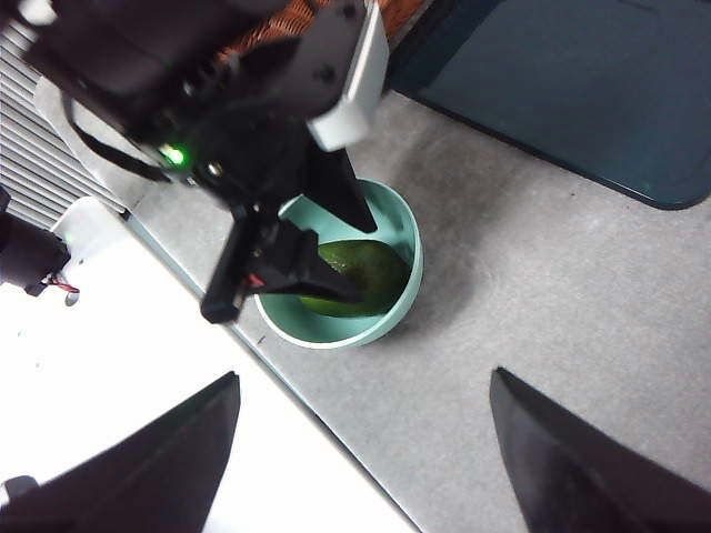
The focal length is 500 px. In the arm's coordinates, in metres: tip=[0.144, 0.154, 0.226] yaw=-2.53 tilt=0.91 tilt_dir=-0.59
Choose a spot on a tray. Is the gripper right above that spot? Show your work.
Tray: pixel (577, 89)
Spot straight below the gripper: (509, 459)
Gap right in the image ~ 0.076 m
Gap up in the image ~ 0.243 m
Image right, in the arm's axes = (cos(yaw), sin(yaw)) = (cos(-2.53), sin(-2.53)) = (-0.819, -0.574)
Image up, in the arm's axes = (-sin(yaw), cos(yaw)) = (0.574, -0.819)
Move = gap right * image right + gap up * image up = 0.076 * (-0.819, -0.574) + 0.243 * (0.574, -0.819) = (0.077, -0.243) m
New position = tip + move = (0.144, 0.154) + (0.077, -0.243) = (0.221, -0.089) m
Length of the move = sqrt(0.077**2 + (-0.243)**2) = 0.255 m
Lined up (within 0.02 m)? 0.255 >= 0.02, so no
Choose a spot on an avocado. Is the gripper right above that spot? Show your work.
Avocado: pixel (356, 274)
Spot straight below the gripper: (509, 459)
Gap right in the image ~ -0.074 m
Gap up in the image ~ 0.107 m
Image right, in the arm's axes = (cos(yaw), sin(yaw)) = (cos(-2.53), sin(-2.53)) = (-0.819, -0.574)
Image up, in the arm's axes = (-sin(yaw), cos(yaw)) = (0.574, -0.819)
Move = gap right * image right + gap up * image up = -0.074 * (-0.819, -0.574) + 0.107 * (0.574, -0.819) = (0.122, -0.045) m
New position = tip + move = (0.144, 0.154) + (0.122, -0.045) = (0.266, 0.109) m
Length of the move = sqrt(0.122**2 + (-0.045)**2) = 0.130 m
Lined up (within 0.02 m)? 0.130 >= 0.02, so no
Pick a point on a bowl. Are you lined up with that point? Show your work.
Bowl: pixel (402, 239)
Spot straight below the gripper: (509, 459)
Gap right in the image ~ -0.052 m
Gap up in the image ~ 0.144 m
Image right, in the arm's axes = (cos(yaw), sin(yaw)) = (cos(-2.53), sin(-2.53)) = (-0.819, -0.574)
Image up, in the arm's axes = (-sin(yaw), cos(yaw)) = (0.574, -0.819)
Move = gap right * image right + gap up * image up = -0.052 * (-0.819, -0.574) + 0.144 * (0.574, -0.819) = (0.125, -0.088) m
New position = tip + move = (0.144, 0.154) + (0.125, -0.088) = (0.269, 0.066) m
Length of the move = sqrt(0.125**2 + (-0.088)**2) = 0.153 m
Lined up (within 0.02 m)? 0.153 >= 0.02, so no
